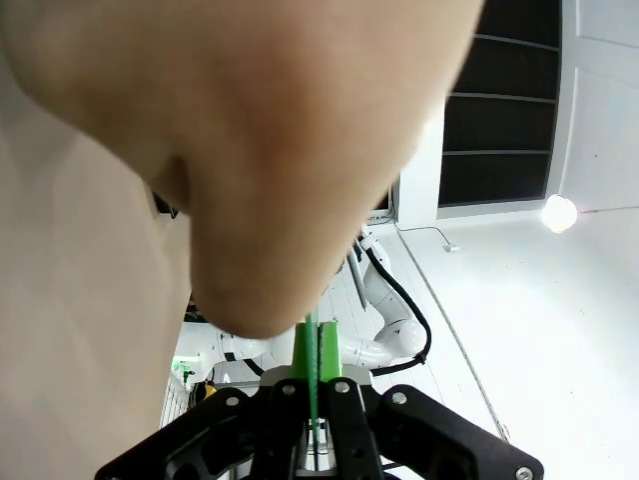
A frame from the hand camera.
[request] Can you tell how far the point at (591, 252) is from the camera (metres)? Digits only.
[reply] 4.185
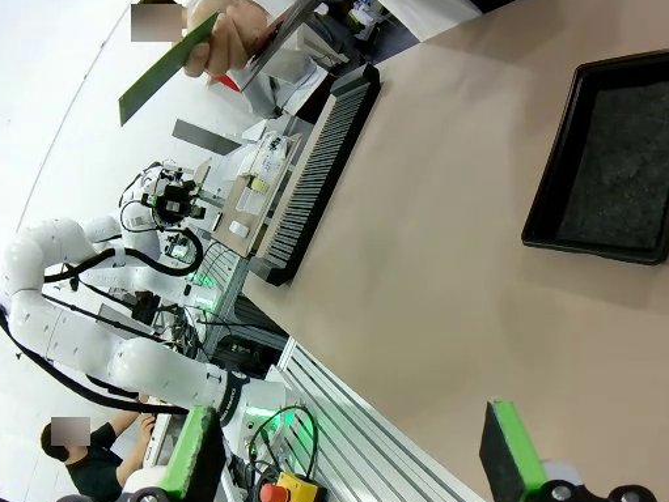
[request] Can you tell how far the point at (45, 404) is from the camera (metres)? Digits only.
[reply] 4.085
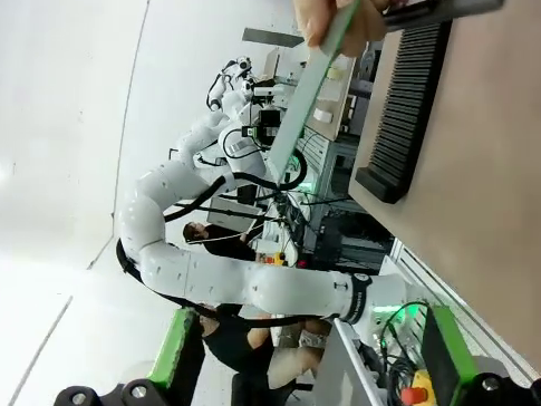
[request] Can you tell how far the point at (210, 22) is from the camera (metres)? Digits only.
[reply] 4.613
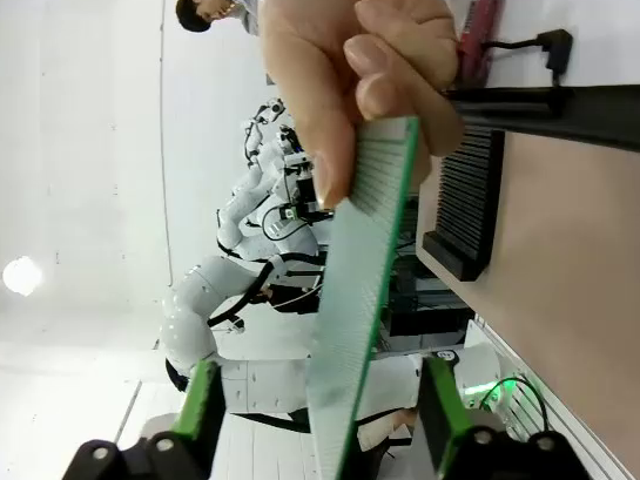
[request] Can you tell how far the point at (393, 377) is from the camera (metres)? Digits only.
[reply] 0.815
